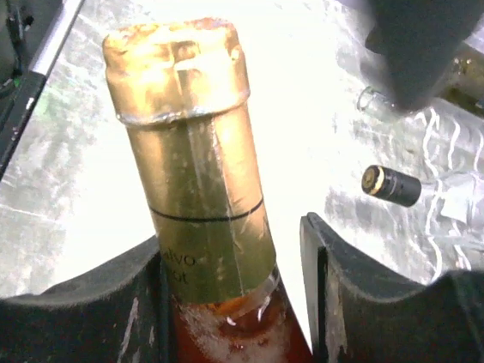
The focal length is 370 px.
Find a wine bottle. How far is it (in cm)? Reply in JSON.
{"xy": [177, 63], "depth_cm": 6.6}
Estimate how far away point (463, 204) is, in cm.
37.9
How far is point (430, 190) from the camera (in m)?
0.42
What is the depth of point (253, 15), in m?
0.42
